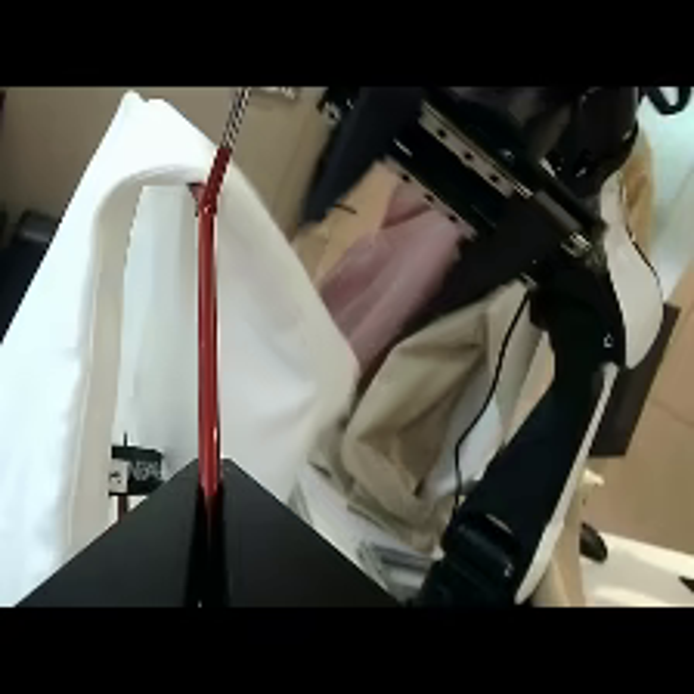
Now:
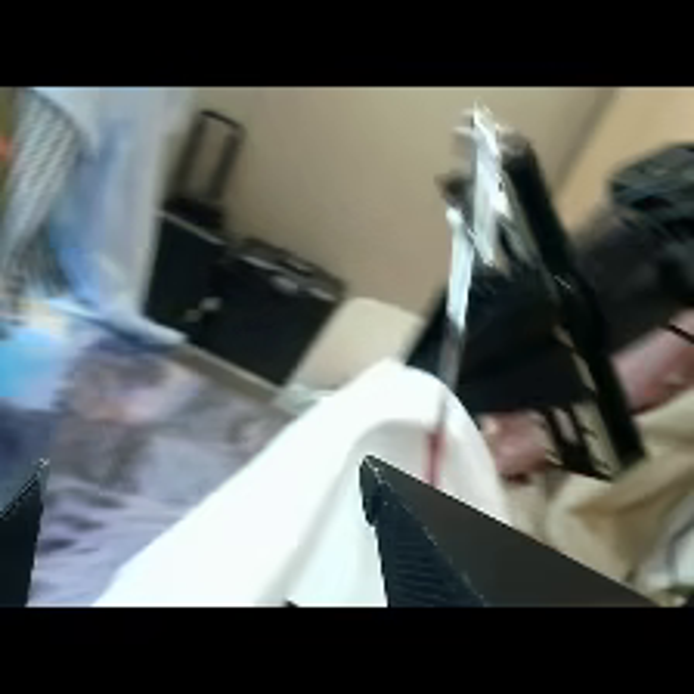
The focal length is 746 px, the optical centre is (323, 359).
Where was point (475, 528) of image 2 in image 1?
on the gripper
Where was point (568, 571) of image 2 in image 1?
on the gripper
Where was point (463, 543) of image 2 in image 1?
on the gripper
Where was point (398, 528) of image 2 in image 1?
on the gripper
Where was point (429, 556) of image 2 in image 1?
on the gripper
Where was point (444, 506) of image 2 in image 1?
on the gripper
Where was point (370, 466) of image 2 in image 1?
on the gripper
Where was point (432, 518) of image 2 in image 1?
on the gripper
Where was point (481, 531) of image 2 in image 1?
on the gripper
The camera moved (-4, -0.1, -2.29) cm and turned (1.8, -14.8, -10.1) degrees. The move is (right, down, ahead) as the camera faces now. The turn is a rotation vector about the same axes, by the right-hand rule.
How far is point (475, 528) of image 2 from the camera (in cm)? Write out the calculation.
Same point in image 1: it moves with the camera, so can't triangulate
Depth by eye ≈ 12.5 cm
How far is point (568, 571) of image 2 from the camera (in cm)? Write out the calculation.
Same point in image 1: it moves with the camera, so can't triangulate
Depth by eye ≈ 11.0 cm
